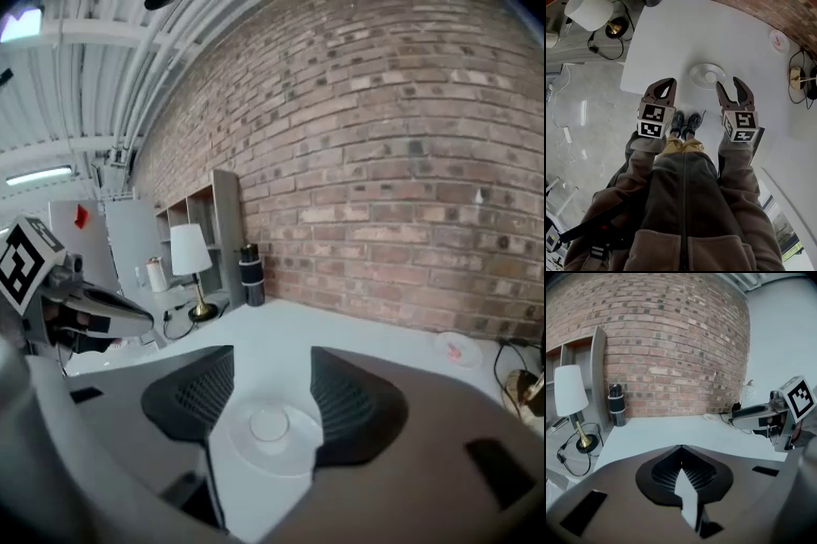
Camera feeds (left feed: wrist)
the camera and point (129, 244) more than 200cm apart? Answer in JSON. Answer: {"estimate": false}
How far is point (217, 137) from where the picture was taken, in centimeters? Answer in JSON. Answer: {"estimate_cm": 68.2}
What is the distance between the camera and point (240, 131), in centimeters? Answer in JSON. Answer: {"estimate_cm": 59.1}
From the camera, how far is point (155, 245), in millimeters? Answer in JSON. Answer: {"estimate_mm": 1419}
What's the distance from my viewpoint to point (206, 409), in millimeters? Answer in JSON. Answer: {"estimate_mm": 68}
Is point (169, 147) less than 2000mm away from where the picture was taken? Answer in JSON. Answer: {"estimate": true}
